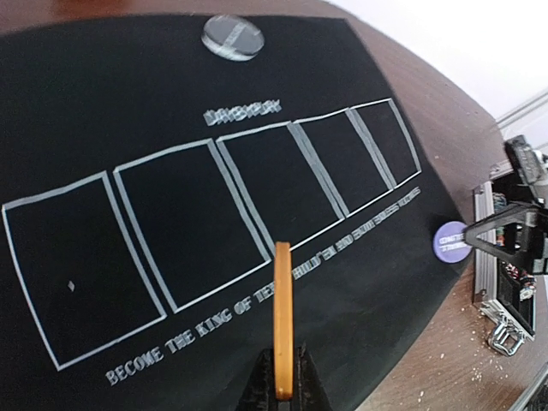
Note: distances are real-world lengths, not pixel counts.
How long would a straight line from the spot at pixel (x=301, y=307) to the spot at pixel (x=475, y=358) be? 278 mm.
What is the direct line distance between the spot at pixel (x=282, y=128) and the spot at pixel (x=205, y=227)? 109 mm.
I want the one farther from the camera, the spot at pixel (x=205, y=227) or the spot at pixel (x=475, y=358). The spot at pixel (x=475, y=358).
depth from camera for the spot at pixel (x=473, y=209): 380 mm.
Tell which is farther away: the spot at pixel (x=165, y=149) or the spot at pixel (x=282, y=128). The spot at pixel (x=282, y=128).
